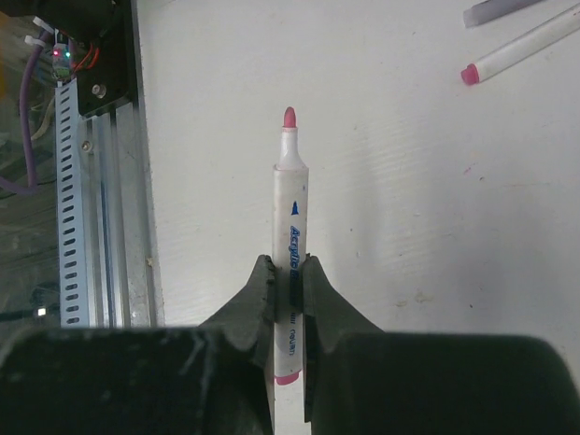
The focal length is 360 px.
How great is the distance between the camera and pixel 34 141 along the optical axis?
1.334 feet

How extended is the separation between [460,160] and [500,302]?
0.291ft

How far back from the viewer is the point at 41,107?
408 millimetres

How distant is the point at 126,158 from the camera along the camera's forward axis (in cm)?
34.3

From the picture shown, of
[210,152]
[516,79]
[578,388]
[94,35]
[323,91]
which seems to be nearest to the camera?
[578,388]

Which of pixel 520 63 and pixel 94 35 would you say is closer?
pixel 520 63

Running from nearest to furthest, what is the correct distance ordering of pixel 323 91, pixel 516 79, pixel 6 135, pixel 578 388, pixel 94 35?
1. pixel 578 388
2. pixel 516 79
3. pixel 323 91
4. pixel 94 35
5. pixel 6 135

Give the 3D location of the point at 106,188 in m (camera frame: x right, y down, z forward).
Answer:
(-0.175, -0.028, 0.348)

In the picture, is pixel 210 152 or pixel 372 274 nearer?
pixel 372 274

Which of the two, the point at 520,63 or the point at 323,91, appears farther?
the point at 323,91

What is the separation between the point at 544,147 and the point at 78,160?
39.6 cm

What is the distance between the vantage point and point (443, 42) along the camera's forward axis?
24.0 cm

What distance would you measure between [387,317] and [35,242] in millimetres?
368

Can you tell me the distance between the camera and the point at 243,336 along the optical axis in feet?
0.235

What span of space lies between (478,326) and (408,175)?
0.101 meters

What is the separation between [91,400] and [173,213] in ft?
0.954

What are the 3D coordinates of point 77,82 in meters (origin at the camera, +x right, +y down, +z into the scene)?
(-0.218, -0.139, 0.375)

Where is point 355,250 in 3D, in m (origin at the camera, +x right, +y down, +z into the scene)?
(0.044, 0.022, 0.244)

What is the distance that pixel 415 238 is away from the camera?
23.0 centimetres

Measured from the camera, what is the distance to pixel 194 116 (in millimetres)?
314

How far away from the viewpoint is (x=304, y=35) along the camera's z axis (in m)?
0.282

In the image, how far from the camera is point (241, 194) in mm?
285

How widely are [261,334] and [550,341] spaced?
0.649 feet
